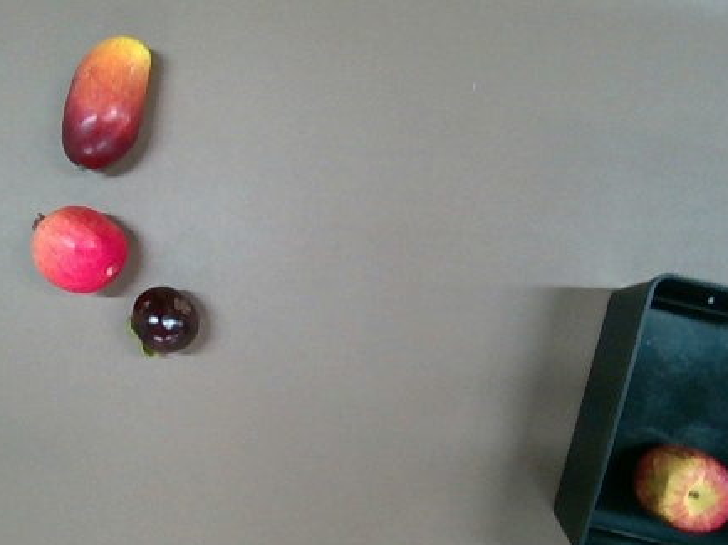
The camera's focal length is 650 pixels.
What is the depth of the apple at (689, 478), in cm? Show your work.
True span: about 6.4 cm
Edges: (668, 522), (702, 453)
Span in the image = sqrt((702 - 668)^2 + (522 - 453)^2) = 77 px
Distance = focal length * true span / span in the image = 650 * 6.4 / 77 = 54.0 cm
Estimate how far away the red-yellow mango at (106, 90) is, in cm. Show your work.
True span: about 11.5 cm
Edges: (92, 169), (117, 37)
Span in the image = sqrt((117 - 92)^2 + (169 - 37)^2) = 134 px
Distance = focal length * true span / span in the image = 650 * 11.5 / 134 = 55.8 cm
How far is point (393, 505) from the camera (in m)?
0.620
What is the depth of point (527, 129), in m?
0.584
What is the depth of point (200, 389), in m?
0.625
